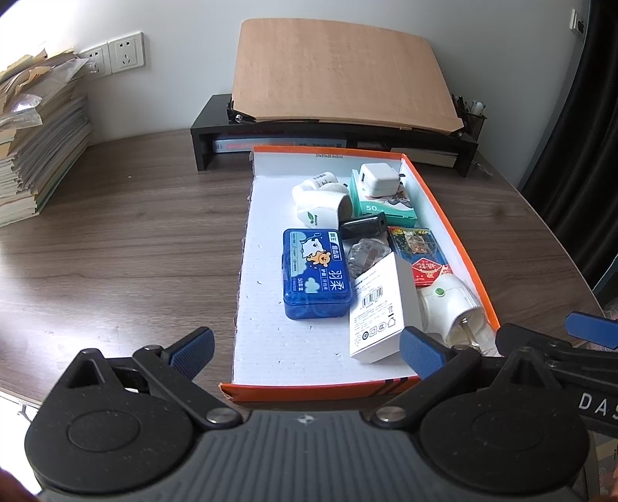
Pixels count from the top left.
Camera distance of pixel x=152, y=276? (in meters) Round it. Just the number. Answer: 0.28
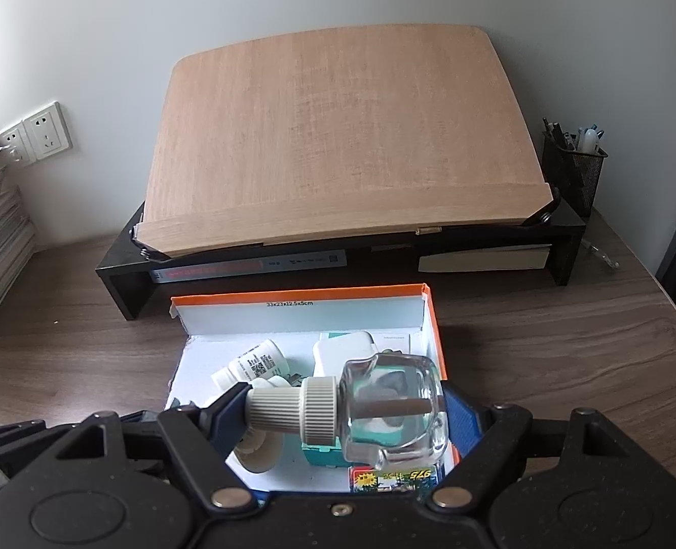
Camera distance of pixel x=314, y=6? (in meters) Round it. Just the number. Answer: 0.36
